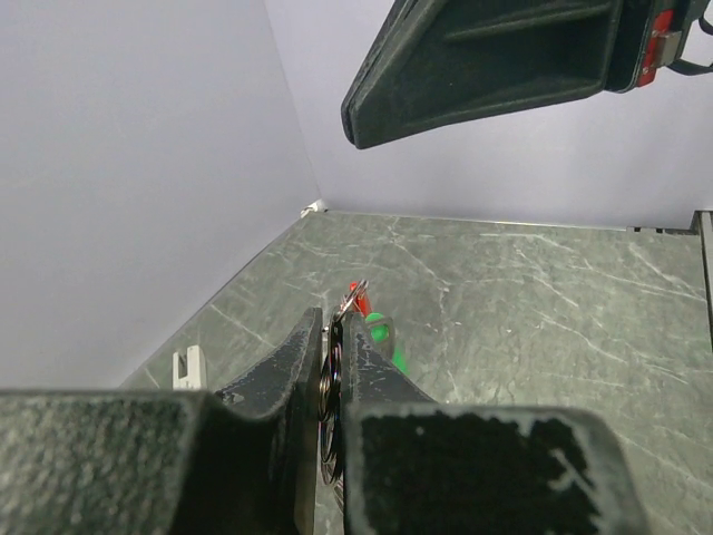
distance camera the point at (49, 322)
about 57.3 cm

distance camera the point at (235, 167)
about 80.0 cm

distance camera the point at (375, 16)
about 71.4 cm

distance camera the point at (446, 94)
about 12.8 cm

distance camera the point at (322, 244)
about 84.6 cm

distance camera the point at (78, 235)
about 58.8 cm

